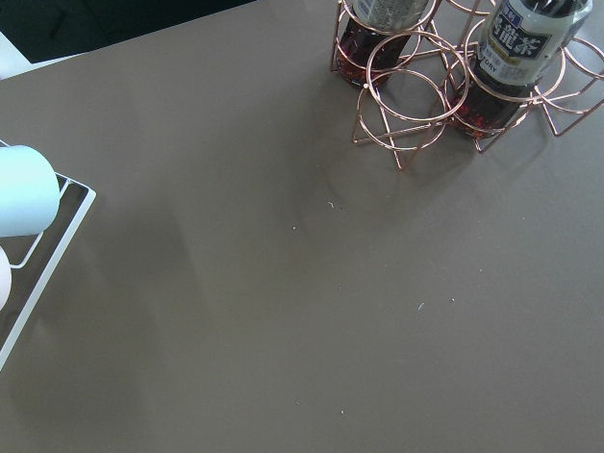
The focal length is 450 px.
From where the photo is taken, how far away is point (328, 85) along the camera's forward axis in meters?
0.50

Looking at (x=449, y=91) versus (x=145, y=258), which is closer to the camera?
(x=145, y=258)

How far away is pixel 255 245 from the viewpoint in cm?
45.4

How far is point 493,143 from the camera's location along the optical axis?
480mm

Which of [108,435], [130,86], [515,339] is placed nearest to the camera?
[108,435]

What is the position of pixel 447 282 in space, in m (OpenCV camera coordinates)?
(0.146, 0.056, 0.449)

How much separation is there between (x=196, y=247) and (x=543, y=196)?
0.37 m

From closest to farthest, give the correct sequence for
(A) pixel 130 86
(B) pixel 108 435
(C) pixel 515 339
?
(B) pixel 108 435, (C) pixel 515 339, (A) pixel 130 86

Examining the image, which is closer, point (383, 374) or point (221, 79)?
point (383, 374)

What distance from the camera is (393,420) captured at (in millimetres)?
416

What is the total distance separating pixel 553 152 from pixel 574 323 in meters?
0.18

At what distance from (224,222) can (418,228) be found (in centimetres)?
20.0

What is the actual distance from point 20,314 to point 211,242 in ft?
0.64

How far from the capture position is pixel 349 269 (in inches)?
17.72

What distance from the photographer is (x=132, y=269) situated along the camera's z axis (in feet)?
1.46

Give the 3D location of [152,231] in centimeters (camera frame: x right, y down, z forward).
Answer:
(-15.2, 0.5, 45.6)

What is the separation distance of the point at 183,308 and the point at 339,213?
18.3cm

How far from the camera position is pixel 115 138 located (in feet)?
1.57

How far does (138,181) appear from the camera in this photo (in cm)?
46.9

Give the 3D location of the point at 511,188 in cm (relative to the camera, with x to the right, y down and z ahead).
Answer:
(22.2, -4.1, 47.5)

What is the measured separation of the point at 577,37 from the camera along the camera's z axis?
0.50 m

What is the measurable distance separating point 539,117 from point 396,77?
16.3 centimetres

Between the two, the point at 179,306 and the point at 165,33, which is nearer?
the point at 179,306
